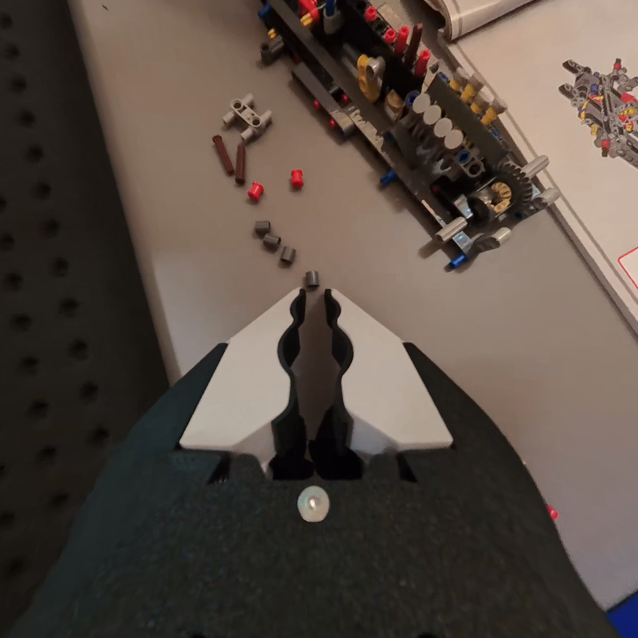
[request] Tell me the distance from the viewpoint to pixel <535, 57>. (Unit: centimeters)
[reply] Around 17.1 cm.
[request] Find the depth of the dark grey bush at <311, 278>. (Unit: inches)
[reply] That's 5.9 in.
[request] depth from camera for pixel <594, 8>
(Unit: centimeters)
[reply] Somewhere near 17.5 cm.
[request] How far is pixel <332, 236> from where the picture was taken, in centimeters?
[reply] Approximately 16.0 cm.
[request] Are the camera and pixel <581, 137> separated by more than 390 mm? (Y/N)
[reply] N
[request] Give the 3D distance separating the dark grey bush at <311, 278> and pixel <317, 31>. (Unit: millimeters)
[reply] It comes to 159 mm.
